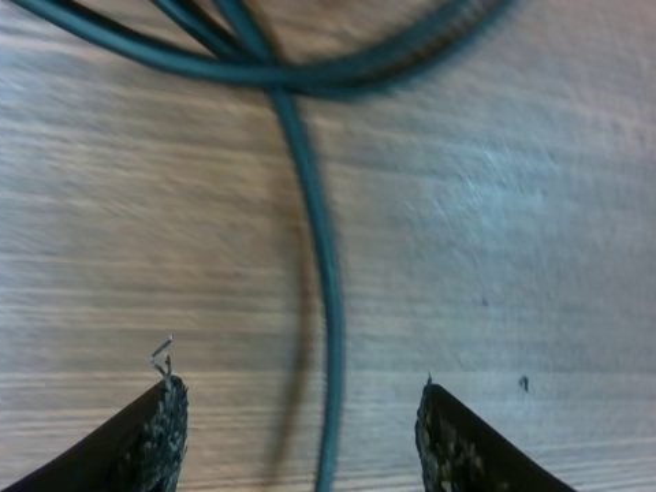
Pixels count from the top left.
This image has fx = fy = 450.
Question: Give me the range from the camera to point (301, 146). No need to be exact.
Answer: roughly 4 in

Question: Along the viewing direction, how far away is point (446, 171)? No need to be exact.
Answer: roughly 5 in

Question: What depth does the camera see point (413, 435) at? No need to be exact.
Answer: roughly 6 in

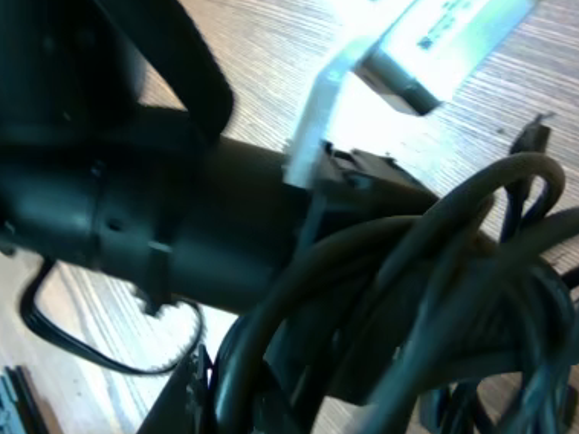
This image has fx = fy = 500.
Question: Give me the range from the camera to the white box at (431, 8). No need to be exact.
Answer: roughly 5 in

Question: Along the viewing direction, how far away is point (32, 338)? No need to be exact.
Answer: roughly 21 in

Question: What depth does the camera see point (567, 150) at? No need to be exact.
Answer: roughly 11 in

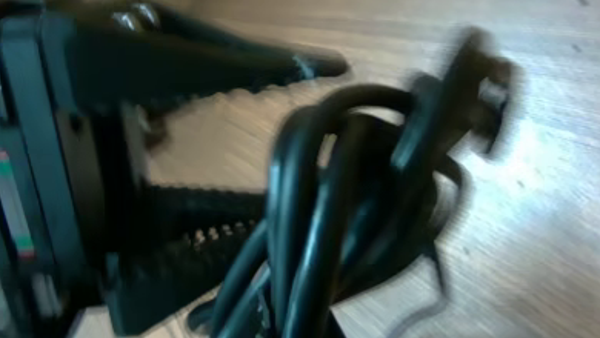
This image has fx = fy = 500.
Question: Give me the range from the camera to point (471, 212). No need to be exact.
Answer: roughly 13 in

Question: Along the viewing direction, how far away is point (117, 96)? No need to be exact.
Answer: roughly 5 in

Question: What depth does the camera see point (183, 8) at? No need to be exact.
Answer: roughly 31 in

